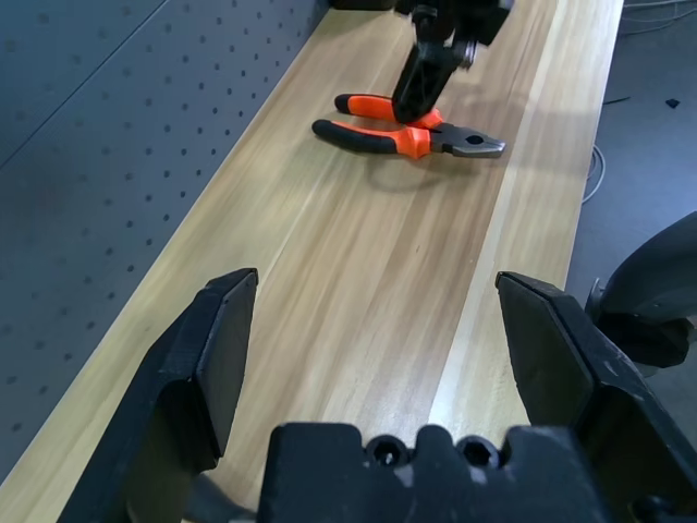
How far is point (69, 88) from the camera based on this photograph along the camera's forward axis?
0.825 ft

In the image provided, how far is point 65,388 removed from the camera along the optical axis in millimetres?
291

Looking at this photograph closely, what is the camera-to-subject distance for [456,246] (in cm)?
28.5

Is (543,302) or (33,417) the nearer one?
(543,302)

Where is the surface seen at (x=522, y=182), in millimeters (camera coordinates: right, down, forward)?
(123, -56, 301)

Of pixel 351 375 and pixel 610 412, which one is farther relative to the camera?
pixel 351 375

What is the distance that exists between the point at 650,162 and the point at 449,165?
0.904 metres

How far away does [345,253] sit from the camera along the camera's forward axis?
0.304 metres

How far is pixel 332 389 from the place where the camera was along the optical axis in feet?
0.833

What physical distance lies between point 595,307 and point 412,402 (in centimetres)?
37.2

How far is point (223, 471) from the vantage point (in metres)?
0.243

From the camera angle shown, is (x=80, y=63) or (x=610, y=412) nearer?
(x=610, y=412)

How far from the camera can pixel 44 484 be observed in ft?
0.866

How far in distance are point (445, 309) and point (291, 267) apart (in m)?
0.113

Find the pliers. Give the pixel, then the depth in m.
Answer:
(408,129), 0.331 m

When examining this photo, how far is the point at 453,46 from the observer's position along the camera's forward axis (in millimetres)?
251

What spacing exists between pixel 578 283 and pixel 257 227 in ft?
2.496

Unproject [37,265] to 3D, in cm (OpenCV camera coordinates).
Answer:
(-18.6, 0.1, 25.7)
